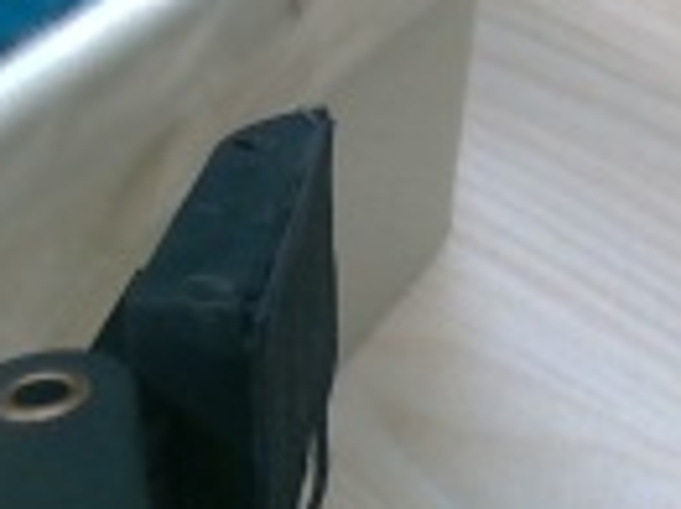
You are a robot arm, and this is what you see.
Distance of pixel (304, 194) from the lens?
Approx. 0.086 meters.
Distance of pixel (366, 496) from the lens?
Approx. 0.258 meters.
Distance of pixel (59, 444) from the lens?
Approx. 0.067 meters.
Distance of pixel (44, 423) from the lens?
Approx. 0.068 meters.
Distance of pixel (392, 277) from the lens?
Approx. 0.273 meters.
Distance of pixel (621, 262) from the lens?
Approx. 0.286 meters.
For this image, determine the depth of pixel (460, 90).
Approx. 0.246 meters.
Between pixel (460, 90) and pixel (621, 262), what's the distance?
Approx. 0.072 meters.
